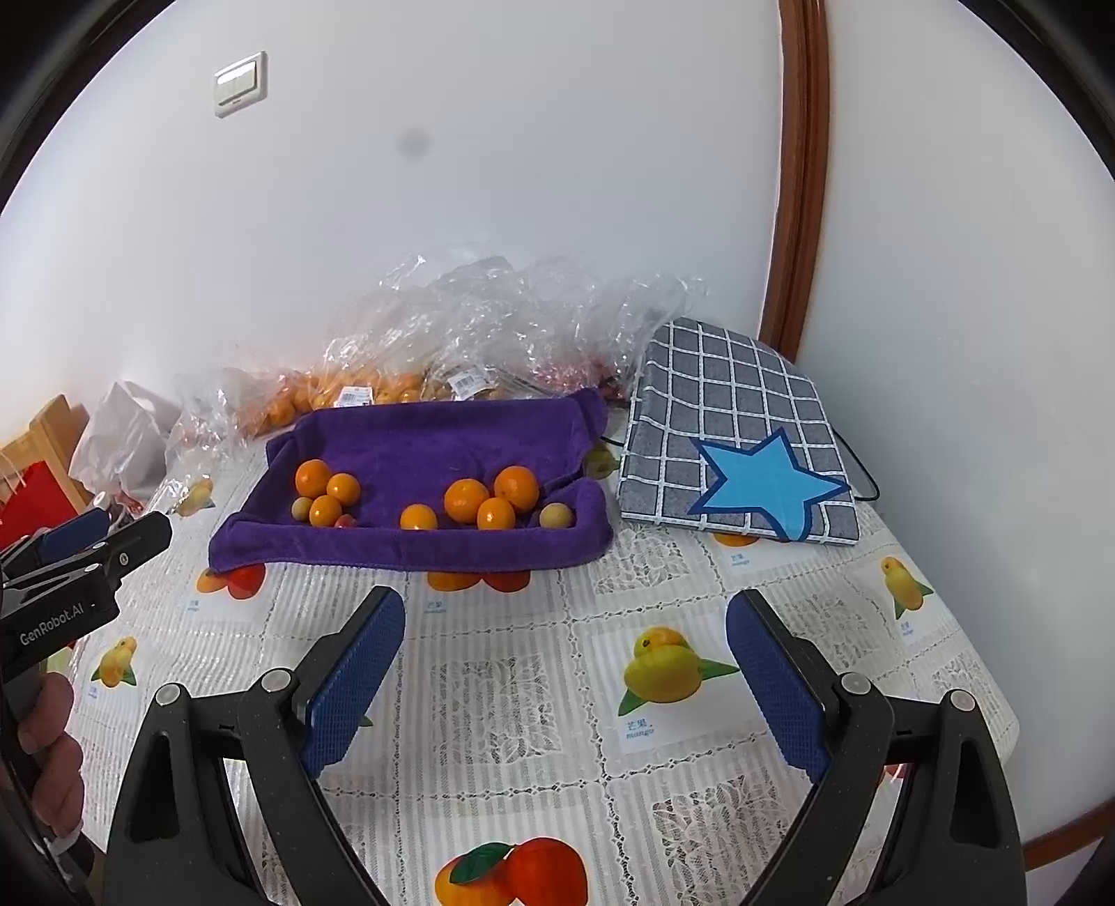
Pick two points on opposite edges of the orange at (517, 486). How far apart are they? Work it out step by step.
Real size ≈ 4.0 cm
Opposite edges: (499, 473), (537, 501)
Apparent size = sqrt((537 - 499)^2 + (501 - 473)^2) = 47 px
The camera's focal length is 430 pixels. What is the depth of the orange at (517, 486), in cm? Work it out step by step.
Depth = focal length * real size / apparent size = 430 * 4.0 / 47 = 36.6 cm
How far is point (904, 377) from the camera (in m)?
0.399
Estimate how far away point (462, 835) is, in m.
0.171
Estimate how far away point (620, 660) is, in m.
0.269
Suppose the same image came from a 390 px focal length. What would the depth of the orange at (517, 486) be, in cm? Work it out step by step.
Depth = focal length * real size / apparent size = 390 * 4.0 / 47 = 33.2 cm
